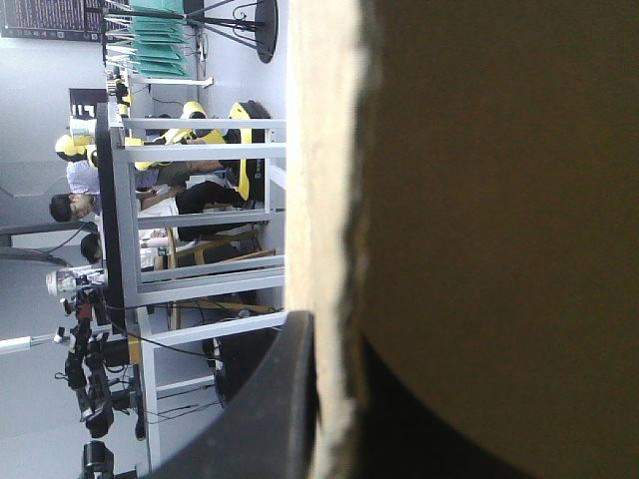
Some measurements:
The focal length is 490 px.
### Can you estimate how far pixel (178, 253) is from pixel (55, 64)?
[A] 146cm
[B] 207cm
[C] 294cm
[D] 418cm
[C] 294cm

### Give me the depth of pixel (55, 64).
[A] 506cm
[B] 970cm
[A] 506cm

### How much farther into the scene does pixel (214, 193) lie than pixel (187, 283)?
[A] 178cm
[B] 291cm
[A] 178cm

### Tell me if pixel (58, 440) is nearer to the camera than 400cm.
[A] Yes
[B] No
[A] Yes

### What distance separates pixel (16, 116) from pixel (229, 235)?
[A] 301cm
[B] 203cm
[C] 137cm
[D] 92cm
[A] 301cm

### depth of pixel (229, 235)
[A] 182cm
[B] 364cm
[B] 364cm

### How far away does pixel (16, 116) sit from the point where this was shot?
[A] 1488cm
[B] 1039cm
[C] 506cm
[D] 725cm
[C] 506cm

